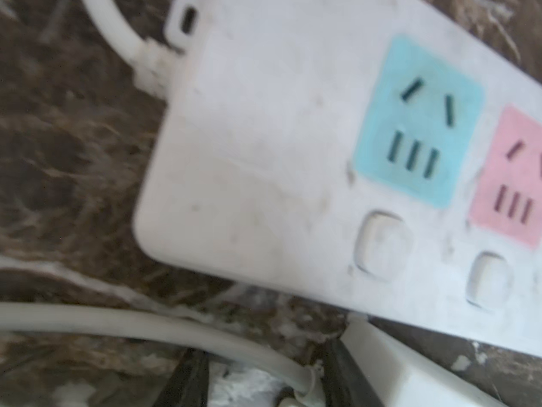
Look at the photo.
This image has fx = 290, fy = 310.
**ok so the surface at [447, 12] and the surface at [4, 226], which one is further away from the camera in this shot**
the surface at [447, 12]

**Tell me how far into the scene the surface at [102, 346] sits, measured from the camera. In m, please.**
approx. 0.089 m

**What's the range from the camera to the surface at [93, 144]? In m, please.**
approx. 0.081 m

